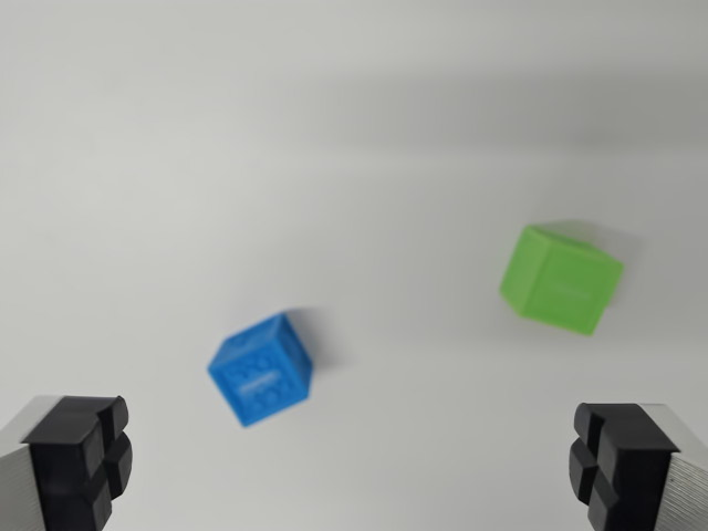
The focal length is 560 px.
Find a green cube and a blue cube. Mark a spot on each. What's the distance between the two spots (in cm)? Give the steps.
Green cube: at (560, 279), depth: about 37.5 cm
Blue cube: at (262, 367), depth: about 39.3 cm
Difference across the image: about 21.1 cm
Depth difference = 39.3 - 37.5 = 1.8 cm
Distance = sqrt(difference across the image^2 + depth difference^2) = sqrt(21.1^2 + 1.8^2) = 21.2 cm
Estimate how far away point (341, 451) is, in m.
0.467
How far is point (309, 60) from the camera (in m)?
0.390
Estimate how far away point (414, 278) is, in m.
0.430
